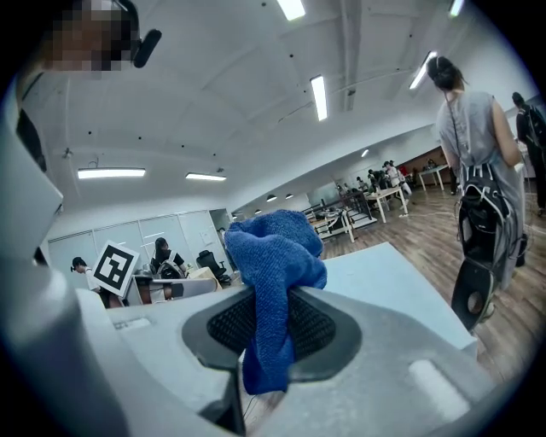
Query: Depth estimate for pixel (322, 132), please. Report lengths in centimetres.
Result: 334 centimetres
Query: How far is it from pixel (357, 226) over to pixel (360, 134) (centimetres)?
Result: 273 centimetres
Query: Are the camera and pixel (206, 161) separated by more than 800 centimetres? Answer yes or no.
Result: no
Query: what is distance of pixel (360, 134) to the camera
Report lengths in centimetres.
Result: 292 centimetres
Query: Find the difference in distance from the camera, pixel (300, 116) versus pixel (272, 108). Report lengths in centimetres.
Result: 40 centimetres
